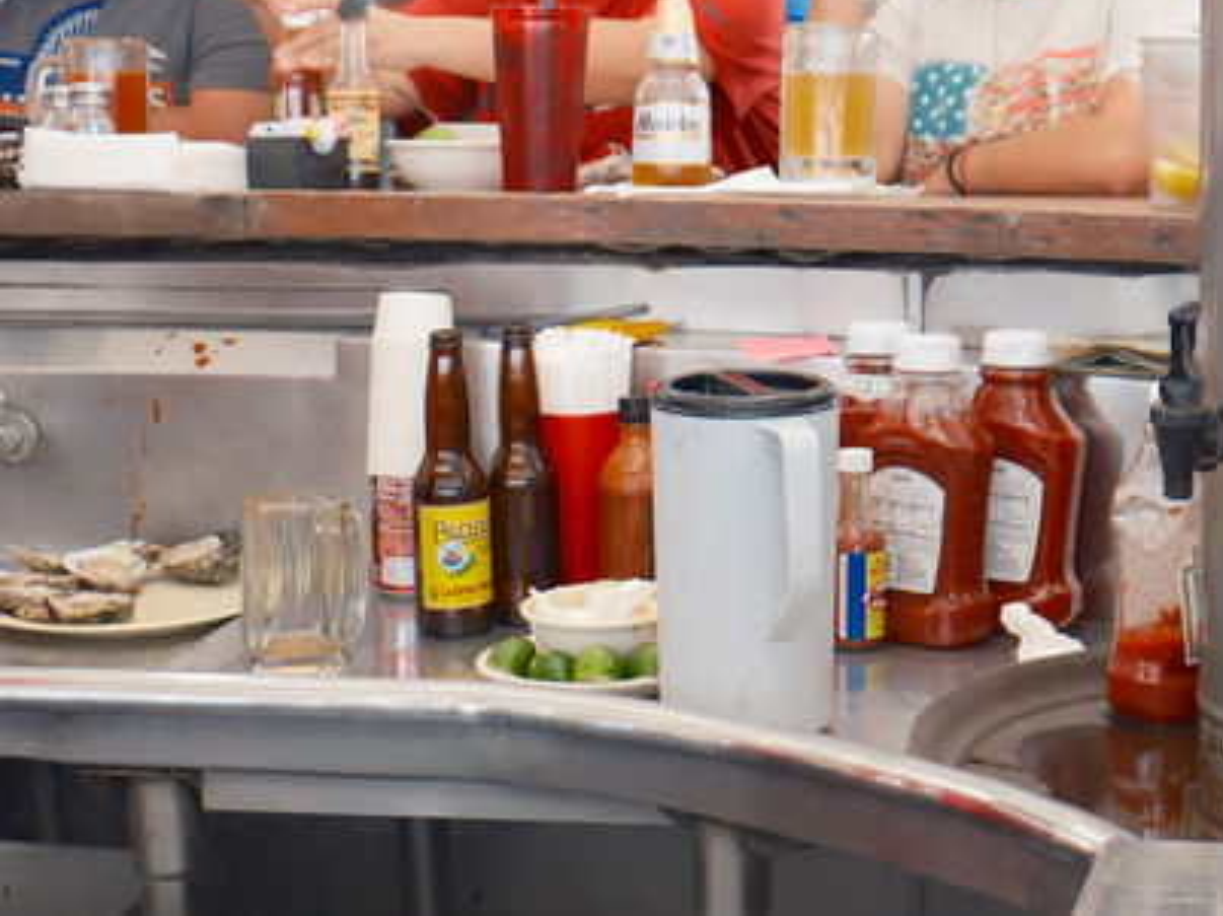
- Can you tell if the squeeze bottle with red sauce at (932, 497) is more than 1 m away from the camera? (yes/no)
= Yes.
- Can you tell if the glass of beer at (829, 104) is more than 1.4 m away from the camera? (yes/no)
= Yes.
- Can you tell if the drinking glass at (540, 92) is more than 2 m away from the camera? (yes/no)
= Yes.
- Can you tell if the spot at pixel (208, 226) is more than 1.7 m away from the camera? (yes/no)
= Yes.
- Can you tell if the spot at pixel (868, 284) is more than 4.5 m away from the camera? (yes/no)
= No.
- Can you tell if the spot at pixel (996, 479) is more than 3.6 m away from the camera? (yes/no)
= No.
- what depth is the spot at pixel (1002, 442) at
Report lengths in meters. Digits only.
= 2.40
